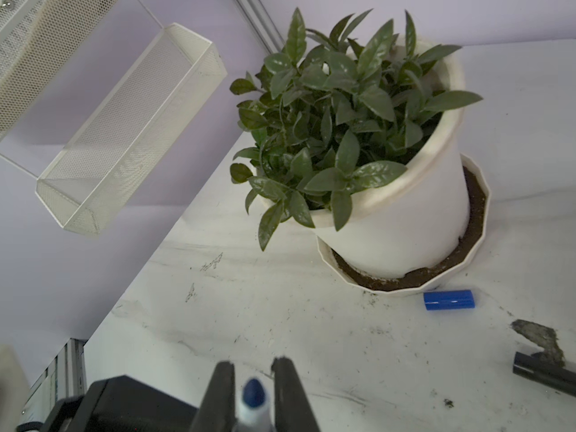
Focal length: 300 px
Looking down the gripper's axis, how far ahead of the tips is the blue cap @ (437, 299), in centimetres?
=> 12.5 cm or so.
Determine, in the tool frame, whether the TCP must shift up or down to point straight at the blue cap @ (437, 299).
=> It's down.
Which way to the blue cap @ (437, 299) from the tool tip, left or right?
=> Right, no doubt.
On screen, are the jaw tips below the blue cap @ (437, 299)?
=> Yes.
